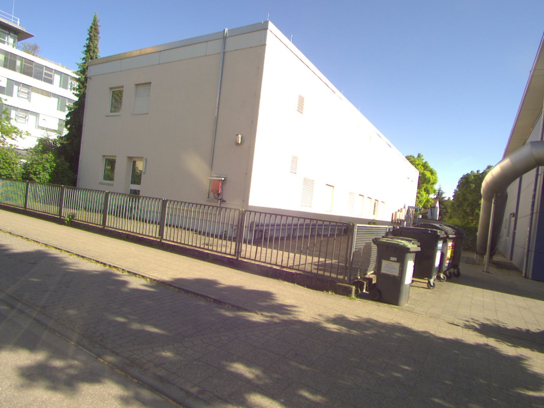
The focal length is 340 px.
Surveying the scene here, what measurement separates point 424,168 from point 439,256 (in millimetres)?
58155

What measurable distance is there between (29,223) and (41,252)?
4553mm

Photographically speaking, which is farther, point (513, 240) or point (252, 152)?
point (513, 240)

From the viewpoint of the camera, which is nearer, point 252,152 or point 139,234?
point 139,234

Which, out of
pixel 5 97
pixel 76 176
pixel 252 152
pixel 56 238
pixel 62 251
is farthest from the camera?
pixel 5 97

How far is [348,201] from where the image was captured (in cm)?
2292

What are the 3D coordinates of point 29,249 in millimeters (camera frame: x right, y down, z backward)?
(-5090, 924, -7084)

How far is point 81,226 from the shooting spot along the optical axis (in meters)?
10.3

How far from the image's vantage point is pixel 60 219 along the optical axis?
36.7ft

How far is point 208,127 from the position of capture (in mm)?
14677

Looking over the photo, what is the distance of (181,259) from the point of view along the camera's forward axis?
7391 mm

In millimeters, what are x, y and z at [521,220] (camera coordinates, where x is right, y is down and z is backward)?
(11581, 741, -15443)

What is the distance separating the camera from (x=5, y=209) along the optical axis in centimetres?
1329

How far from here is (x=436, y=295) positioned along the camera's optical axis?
6.89 metres

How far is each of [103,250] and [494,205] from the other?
1217 centimetres

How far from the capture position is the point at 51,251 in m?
7.12

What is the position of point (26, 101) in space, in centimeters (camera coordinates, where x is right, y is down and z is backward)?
(-3385, -1362, -4691)

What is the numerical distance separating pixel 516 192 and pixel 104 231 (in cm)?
2157

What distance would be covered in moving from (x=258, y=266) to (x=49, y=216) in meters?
8.88

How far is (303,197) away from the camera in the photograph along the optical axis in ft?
56.4

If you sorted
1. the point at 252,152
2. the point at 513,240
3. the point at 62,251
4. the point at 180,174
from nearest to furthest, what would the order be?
the point at 62,251 < the point at 252,152 < the point at 180,174 < the point at 513,240

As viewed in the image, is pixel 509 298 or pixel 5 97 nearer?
pixel 509 298

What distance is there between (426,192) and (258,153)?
54647 mm
